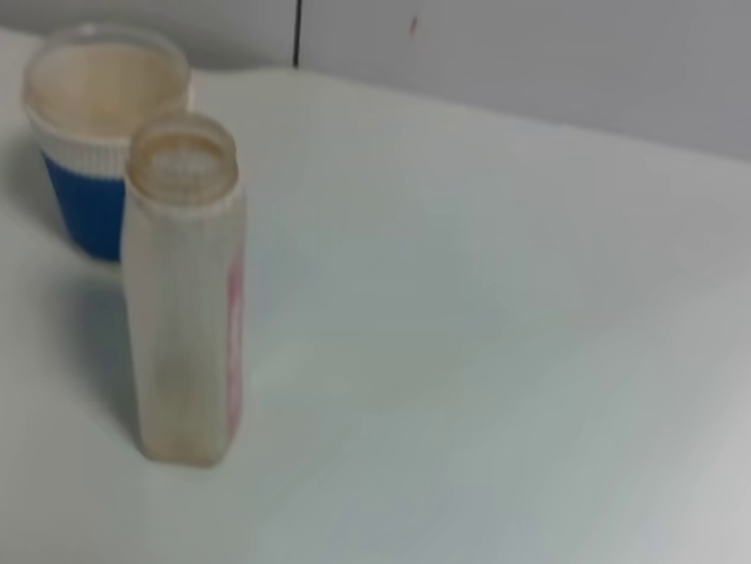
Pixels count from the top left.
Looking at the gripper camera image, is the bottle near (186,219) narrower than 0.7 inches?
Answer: no
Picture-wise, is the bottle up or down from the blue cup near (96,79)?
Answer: down
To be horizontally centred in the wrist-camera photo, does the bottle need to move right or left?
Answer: right
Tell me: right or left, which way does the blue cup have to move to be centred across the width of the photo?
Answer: right
